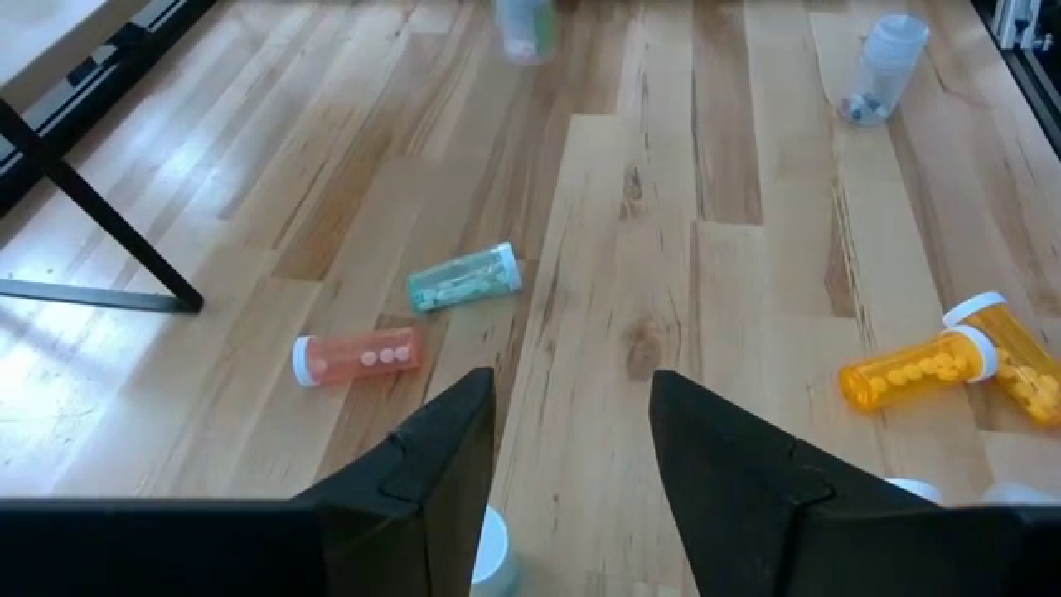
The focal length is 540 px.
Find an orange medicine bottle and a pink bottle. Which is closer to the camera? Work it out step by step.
Orange medicine bottle: at (952, 359), depth ≈ 24.8 cm
Pink bottle: at (329, 359), depth ≈ 27.8 cm
Compare the depths: 24.8 < 27.8
Answer: orange medicine bottle
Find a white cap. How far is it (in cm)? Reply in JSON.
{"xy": [985, 299], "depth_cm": 25.4}
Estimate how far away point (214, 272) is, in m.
0.342
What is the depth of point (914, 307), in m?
0.284
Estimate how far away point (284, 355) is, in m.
0.302
